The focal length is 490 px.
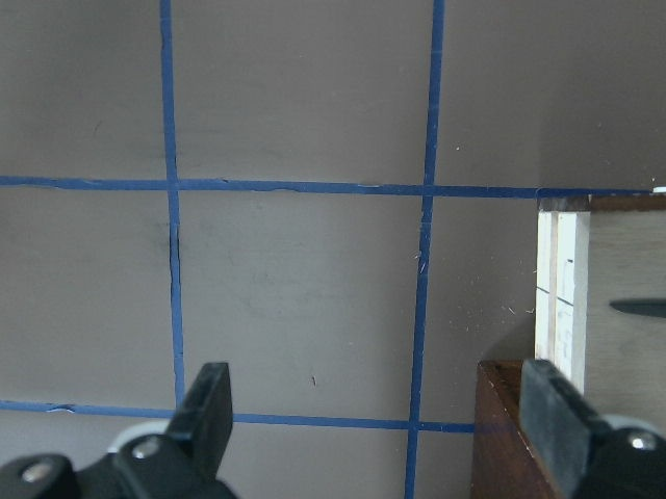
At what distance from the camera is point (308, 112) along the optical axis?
43.7 centimetres

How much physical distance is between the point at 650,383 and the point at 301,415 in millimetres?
308

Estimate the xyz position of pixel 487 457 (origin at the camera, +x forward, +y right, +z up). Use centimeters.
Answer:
(43.8, 13.2, -18.9)

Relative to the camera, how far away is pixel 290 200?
45.2 cm

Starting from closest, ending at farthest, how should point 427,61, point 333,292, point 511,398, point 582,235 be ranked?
point 582,235
point 511,398
point 427,61
point 333,292

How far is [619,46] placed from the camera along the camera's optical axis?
0.416 m

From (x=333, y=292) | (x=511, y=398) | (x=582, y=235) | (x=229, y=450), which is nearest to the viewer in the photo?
(x=582, y=235)

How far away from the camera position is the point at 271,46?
0.428 m

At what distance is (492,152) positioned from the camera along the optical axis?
437mm

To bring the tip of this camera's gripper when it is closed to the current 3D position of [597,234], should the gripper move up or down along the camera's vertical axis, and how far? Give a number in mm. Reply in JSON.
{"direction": "up", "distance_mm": 48}

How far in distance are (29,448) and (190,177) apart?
34.3cm

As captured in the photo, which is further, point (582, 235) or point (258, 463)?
point (258, 463)

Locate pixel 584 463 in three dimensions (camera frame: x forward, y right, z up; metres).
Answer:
(0.082, 0.041, -0.036)

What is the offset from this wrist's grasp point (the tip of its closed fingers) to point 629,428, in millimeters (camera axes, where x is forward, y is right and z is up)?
(-58, 49, 1)

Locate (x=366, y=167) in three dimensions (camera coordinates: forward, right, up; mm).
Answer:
(444, 23, 73)

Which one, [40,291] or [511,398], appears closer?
[511,398]

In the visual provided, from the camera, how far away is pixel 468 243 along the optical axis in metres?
0.453

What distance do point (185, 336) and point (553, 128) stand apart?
0.396m

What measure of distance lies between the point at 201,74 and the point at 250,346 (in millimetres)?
260

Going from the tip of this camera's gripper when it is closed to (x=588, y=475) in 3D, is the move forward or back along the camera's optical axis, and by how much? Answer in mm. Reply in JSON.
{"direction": "back", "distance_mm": 77}

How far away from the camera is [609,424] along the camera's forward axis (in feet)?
0.358

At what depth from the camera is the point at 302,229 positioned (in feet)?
1.499

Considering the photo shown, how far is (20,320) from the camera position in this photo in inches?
19.15

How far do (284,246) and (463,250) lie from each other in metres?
0.168

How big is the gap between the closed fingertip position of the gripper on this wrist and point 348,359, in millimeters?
327

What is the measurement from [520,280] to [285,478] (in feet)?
1.026

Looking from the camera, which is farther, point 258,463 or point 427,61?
point 258,463
